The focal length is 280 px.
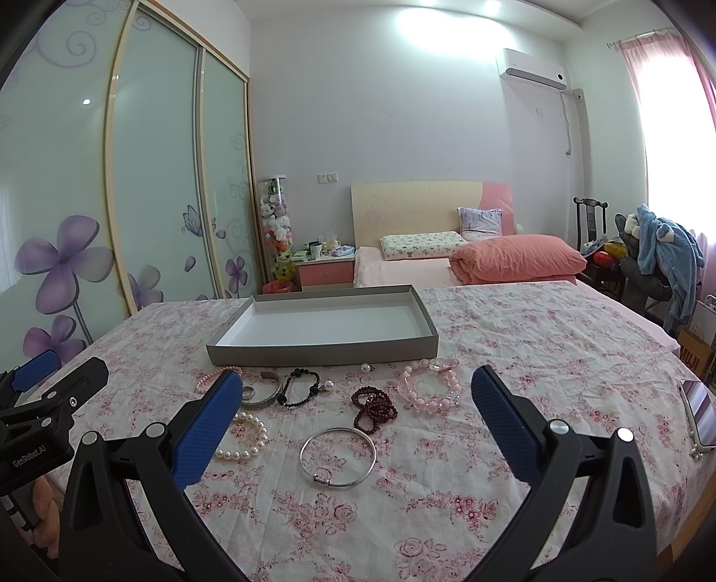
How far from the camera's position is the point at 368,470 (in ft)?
0.66

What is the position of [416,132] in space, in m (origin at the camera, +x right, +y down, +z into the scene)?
(0.526, -1.395, 2.119)

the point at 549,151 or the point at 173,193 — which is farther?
the point at 549,151

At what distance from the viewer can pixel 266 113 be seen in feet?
6.79

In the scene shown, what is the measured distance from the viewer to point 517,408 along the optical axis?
0.07m

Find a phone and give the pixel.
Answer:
[701, 413]

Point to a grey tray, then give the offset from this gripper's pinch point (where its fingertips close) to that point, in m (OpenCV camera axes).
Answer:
[321, 352], offset (-0.047, 0.042, 0.217)

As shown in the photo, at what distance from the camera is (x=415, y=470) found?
0.636 ft

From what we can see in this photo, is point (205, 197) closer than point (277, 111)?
Yes

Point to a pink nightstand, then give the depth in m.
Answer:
(324, 268), 2.170 m

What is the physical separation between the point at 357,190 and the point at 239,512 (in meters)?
2.33

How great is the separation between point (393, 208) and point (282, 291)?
115.3cm

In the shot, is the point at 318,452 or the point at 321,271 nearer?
the point at 318,452

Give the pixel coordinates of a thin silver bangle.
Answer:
(337,456)

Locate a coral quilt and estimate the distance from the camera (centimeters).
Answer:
[514, 260], 118.2 centimeters

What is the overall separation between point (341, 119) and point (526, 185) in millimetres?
1870

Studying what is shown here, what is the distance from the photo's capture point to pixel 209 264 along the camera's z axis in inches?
63.55

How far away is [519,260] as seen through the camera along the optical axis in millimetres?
1175

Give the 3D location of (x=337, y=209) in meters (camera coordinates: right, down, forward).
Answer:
(-0.173, -0.716, 2.361)

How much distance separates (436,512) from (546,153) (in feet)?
10.27

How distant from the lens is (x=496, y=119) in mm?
2019

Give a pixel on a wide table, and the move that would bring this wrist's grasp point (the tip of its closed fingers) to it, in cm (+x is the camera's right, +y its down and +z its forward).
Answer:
(536, 358), offset (24.5, 5.6, 18.4)

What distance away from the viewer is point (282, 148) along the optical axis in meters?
2.19
